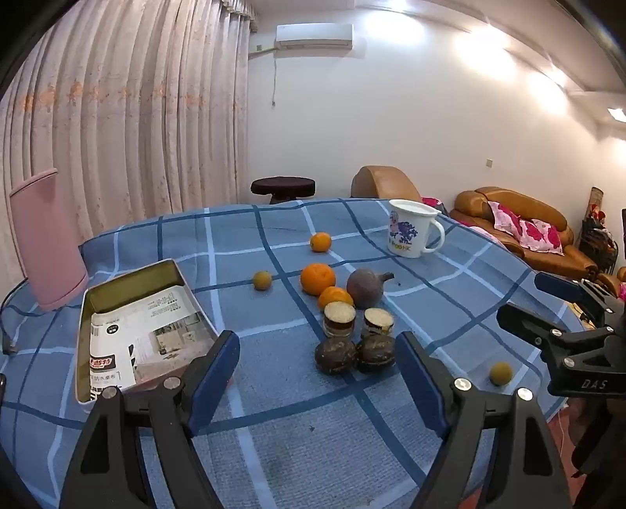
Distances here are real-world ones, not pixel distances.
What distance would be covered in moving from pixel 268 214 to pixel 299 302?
253mm

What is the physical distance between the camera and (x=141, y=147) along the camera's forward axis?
3.238 ft

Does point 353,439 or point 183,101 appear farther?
point 183,101

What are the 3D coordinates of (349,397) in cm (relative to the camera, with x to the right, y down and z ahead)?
(3.0, 11.2, 18.9)

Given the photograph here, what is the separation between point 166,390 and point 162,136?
163.4 cm

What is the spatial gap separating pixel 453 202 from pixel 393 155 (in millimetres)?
910

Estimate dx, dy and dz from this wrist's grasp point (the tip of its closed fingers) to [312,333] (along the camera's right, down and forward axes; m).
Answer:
(-0.004, 0.035, 0.130)

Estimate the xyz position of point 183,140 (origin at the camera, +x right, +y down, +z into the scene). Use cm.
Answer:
(-92.8, -91.1, 133.2)

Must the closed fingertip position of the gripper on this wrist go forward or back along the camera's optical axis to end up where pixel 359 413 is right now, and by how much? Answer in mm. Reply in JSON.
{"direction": "forward", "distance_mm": 44}

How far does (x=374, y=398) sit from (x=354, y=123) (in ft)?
8.72

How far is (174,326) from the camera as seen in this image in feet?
0.81

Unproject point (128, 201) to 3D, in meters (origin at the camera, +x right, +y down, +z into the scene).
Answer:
(-1.001, -0.370, 0.963)

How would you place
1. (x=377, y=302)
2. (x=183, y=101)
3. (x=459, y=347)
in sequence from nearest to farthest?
(x=459, y=347), (x=377, y=302), (x=183, y=101)

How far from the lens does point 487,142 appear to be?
2.01 m

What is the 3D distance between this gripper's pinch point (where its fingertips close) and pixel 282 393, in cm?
9.8

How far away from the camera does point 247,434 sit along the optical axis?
15.1 centimetres

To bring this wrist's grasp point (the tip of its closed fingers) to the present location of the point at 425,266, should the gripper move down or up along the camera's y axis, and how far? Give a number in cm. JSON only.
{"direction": "up", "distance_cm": 4.2}

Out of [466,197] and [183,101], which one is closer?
[183,101]

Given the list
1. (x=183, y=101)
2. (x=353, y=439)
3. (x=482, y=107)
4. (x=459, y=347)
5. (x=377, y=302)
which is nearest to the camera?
(x=353, y=439)

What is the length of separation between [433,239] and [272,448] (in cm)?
49.3

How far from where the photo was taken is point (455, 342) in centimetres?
24.3

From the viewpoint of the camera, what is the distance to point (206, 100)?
1.45 meters

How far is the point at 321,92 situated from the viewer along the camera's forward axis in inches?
81.36

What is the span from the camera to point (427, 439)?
0.480 ft

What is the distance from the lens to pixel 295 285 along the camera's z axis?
34.2cm

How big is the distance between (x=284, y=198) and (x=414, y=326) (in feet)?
6.78

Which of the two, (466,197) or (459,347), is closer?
(459,347)
